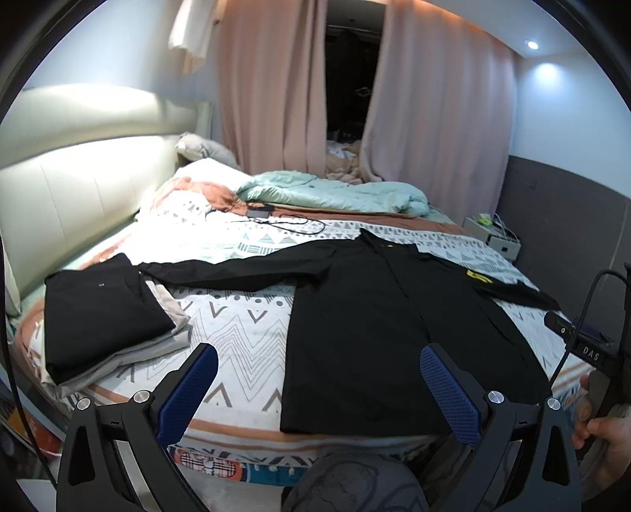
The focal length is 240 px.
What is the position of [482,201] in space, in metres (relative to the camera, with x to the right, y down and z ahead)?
(1.426, -0.622, 1.677)

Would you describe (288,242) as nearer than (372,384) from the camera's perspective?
No

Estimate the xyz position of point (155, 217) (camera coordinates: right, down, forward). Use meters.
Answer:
(-0.623, -0.215, 0.768)

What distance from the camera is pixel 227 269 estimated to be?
53.5 cm

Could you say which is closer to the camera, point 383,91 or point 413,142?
point 383,91

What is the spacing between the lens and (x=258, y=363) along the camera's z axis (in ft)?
1.12

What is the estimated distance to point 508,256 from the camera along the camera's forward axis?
148.3 cm

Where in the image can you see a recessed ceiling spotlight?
(532, 44)

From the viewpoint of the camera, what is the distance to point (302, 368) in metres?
0.33

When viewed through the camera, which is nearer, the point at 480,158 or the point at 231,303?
the point at 231,303

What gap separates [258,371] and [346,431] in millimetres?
154

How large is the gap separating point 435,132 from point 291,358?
1901 mm

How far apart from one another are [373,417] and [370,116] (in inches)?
66.01

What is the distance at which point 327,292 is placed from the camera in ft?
1.75

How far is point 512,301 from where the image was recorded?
0.57 m

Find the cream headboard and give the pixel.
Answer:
(59, 189)

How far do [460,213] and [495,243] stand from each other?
0.40 m

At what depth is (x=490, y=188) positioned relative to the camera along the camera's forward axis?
162.4 cm

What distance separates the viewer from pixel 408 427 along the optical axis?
0.27 meters

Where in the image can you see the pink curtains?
[272,99]
